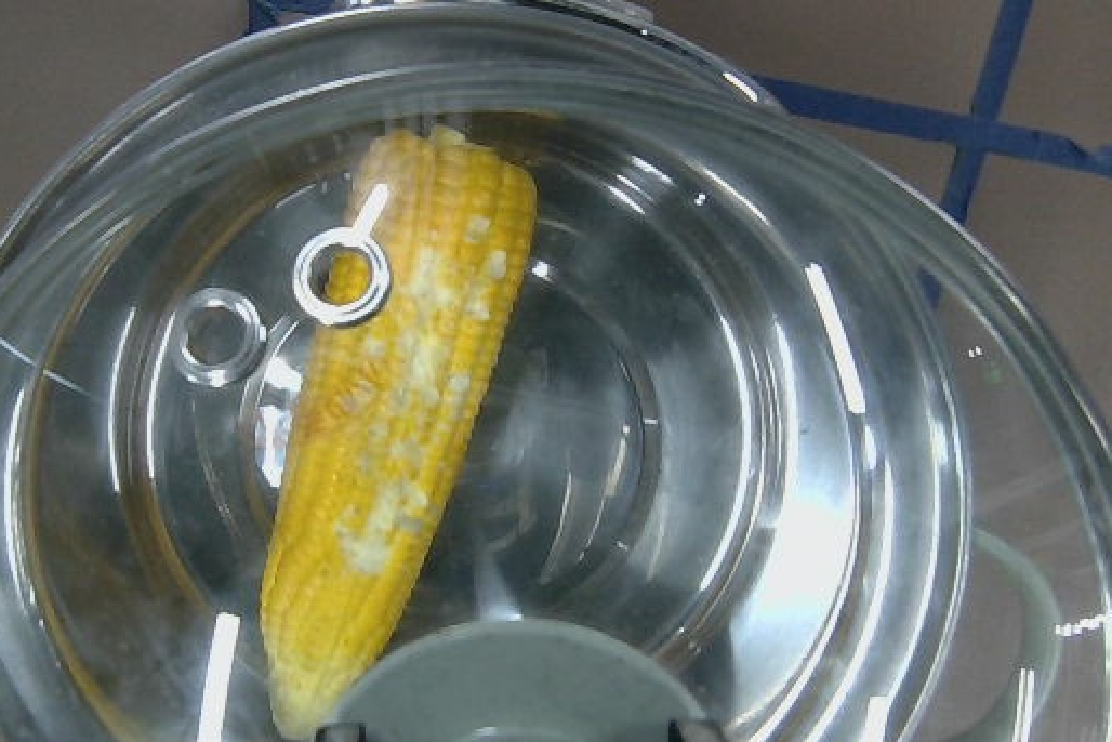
Q: To wedge a folded napkin into the gap between the lid and the corn, which side of the lid should it go against, from the camera's view: right or left?
A: left
Q: After mirroring the image left-to-right, would the lid sit to the right or left of the corn?
A: left
